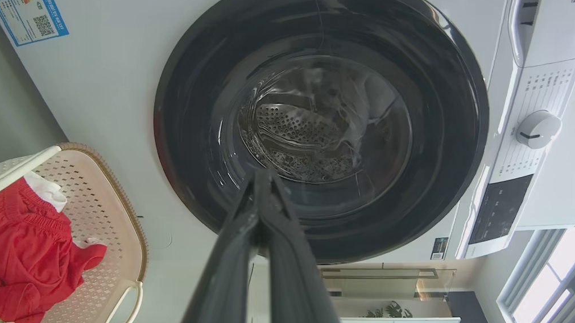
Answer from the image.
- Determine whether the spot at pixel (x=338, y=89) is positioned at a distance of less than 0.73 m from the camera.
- yes
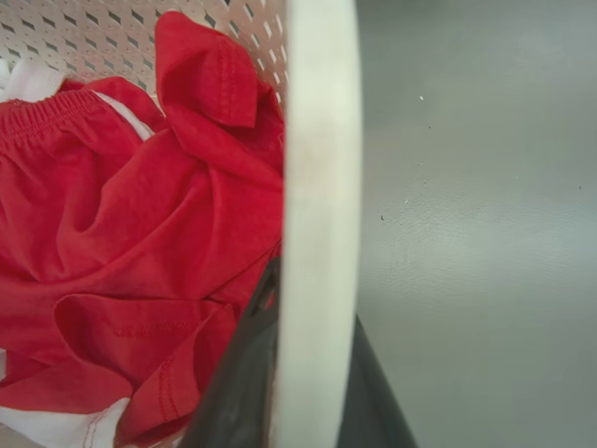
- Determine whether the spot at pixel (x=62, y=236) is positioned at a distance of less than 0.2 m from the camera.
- yes
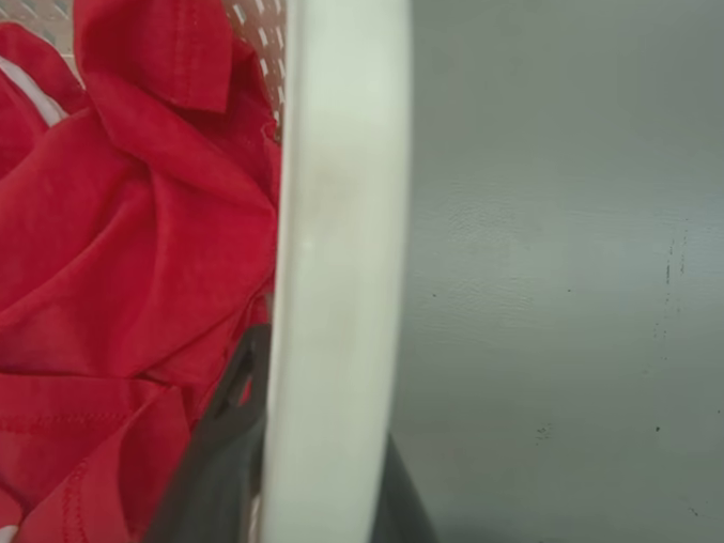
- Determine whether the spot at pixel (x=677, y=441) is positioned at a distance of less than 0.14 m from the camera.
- no
